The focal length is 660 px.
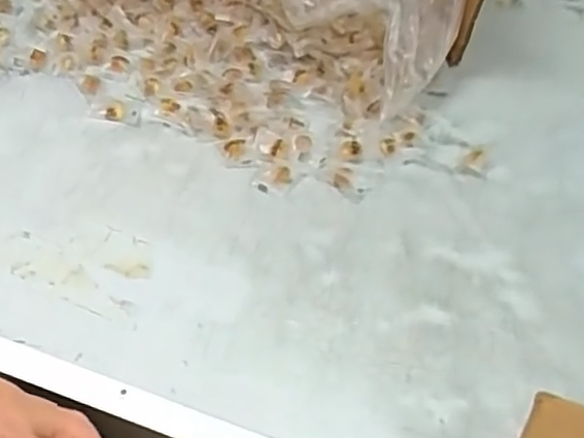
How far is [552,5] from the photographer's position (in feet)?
3.587

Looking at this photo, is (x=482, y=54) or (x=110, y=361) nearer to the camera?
(x=110, y=361)

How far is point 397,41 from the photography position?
74.5 centimetres

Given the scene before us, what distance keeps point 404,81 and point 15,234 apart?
1.419 feet

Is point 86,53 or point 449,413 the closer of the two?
point 449,413

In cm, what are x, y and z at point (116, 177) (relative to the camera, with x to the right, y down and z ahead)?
(-16.6, -3.9, 60.6)

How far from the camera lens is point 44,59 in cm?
71.3

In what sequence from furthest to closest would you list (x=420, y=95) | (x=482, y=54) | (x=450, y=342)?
(x=482, y=54) → (x=420, y=95) → (x=450, y=342)

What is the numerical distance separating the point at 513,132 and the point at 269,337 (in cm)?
41.9

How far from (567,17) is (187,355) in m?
0.852

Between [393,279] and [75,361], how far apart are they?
276 millimetres

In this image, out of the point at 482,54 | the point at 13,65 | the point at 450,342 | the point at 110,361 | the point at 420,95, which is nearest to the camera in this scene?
the point at 110,361

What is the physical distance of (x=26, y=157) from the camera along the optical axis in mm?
605

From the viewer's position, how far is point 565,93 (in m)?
0.881

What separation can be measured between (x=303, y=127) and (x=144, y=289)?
0.885ft

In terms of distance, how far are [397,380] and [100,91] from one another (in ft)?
1.381

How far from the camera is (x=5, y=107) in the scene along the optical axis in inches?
26.05

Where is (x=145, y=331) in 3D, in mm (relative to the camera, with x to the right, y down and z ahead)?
(-113, 86, 496)

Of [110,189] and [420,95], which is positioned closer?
[110,189]

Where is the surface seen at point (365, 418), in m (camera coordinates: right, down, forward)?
(0.048, 0.140, 0.485)

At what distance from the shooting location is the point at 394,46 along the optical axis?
743 mm

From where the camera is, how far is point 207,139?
0.678 m

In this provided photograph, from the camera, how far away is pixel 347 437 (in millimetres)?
470
